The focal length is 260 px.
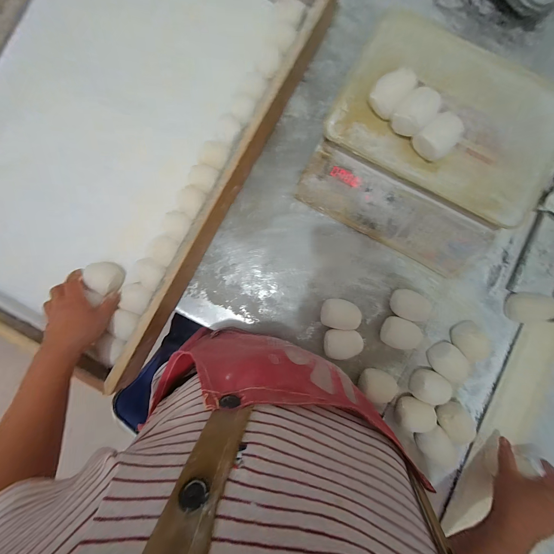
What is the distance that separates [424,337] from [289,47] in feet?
1.83

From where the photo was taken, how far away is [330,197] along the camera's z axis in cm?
46.1

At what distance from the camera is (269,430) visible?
23.2cm

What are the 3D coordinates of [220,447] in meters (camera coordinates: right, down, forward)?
(-0.044, 0.132, 0.198)

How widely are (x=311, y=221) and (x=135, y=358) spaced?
0.39 meters

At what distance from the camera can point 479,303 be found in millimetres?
479

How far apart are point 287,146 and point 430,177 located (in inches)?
9.94

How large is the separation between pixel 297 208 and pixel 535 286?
0.46m

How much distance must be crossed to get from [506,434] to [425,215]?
422 mm

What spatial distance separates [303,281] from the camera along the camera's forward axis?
47.6 centimetres

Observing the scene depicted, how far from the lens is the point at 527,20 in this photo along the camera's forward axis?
19.49 inches

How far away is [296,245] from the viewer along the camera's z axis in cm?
47.7

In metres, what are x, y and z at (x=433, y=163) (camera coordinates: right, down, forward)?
(0.236, -0.170, 0.384)

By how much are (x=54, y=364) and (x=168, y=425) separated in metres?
0.23

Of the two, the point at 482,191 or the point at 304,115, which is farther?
the point at 304,115

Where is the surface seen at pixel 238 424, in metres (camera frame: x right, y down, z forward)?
(-0.033, 0.127, 0.220)

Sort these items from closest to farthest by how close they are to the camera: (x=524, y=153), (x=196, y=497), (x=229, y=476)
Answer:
(x=196, y=497) < (x=229, y=476) < (x=524, y=153)

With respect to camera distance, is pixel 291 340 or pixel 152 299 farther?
pixel 291 340

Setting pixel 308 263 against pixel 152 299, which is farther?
pixel 308 263

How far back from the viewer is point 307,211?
480 mm

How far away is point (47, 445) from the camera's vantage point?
32.3cm

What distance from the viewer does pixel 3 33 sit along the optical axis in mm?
475

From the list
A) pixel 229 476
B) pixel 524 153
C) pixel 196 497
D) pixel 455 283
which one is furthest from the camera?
pixel 455 283
